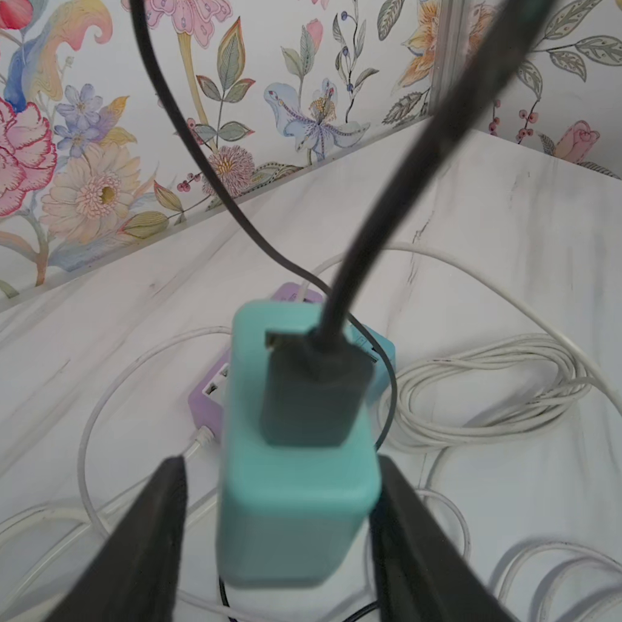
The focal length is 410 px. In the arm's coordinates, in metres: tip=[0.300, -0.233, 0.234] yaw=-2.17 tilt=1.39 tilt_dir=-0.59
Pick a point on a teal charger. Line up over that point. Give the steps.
Teal charger: at (296, 524)
Going straight down, the gripper lands at: (278, 481)
Offset right in the picture: about 0.005 m
Offset up in the picture: about -0.014 m
Picture right, in the arm's axes = (cos(yaw), sin(yaw)) = (cos(-2.17), sin(-2.17)) = (-0.564, -0.826)
Picture up, in the arm's axes = (-sin(yaw), cos(yaw)) = (0.826, -0.564)
Move = offset right * picture right + offset up * picture up = 0.005 * (-0.564, -0.826) + (-0.014) * (0.826, -0.564) = (-0.014, 0.004) m
Goal = tip + move = (0.300, -0.233) + (-0.014, 0.004) = (0.286, -0.229) m
Length of the move = sqrt((-0.014)^2 + 0.004^2) = 0.015 m
Lined up before the move (within 0.02 m)? 0.015 < 0.02, so yes
